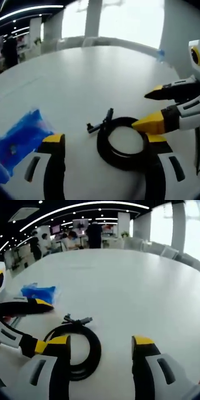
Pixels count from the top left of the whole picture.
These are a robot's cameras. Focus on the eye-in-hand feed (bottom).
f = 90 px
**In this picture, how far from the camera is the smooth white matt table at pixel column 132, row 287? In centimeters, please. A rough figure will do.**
The depth is 28 centimeters.

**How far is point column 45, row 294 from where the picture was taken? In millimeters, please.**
It's roughly 218 millimeters from the lens.

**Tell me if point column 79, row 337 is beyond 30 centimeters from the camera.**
nope

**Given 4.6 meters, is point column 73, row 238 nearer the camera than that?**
yep

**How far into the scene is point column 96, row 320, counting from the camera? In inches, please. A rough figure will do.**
It's 7 inches away.

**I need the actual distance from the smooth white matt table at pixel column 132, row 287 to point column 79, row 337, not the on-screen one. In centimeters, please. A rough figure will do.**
They're about 22 centimeters apart.

